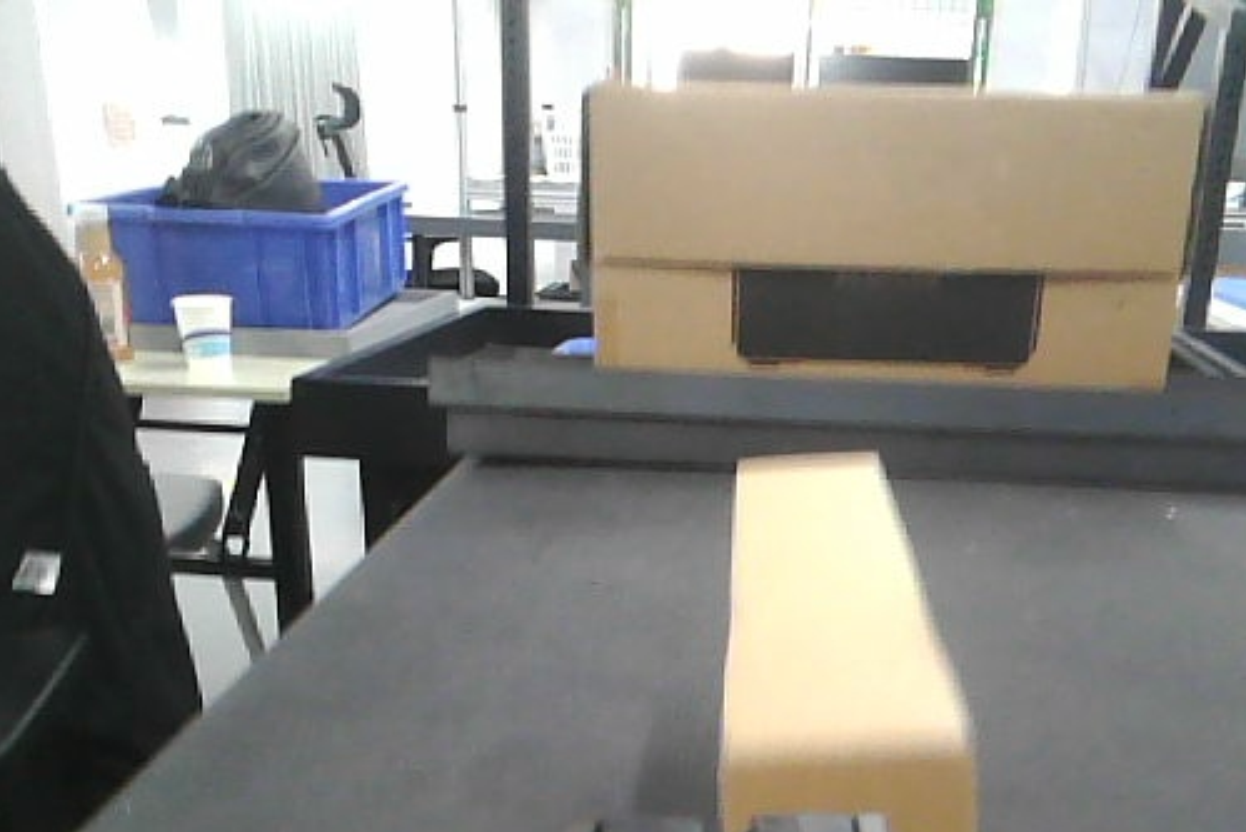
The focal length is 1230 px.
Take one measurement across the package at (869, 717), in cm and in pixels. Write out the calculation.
Physical size ~ 5.3 cm
Edge pixels: (722, 717), (967, 717)
Apparent size = 967 - 722 = 245 px
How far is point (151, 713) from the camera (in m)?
1.094
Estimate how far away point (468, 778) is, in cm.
54.4
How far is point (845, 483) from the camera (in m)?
0.437
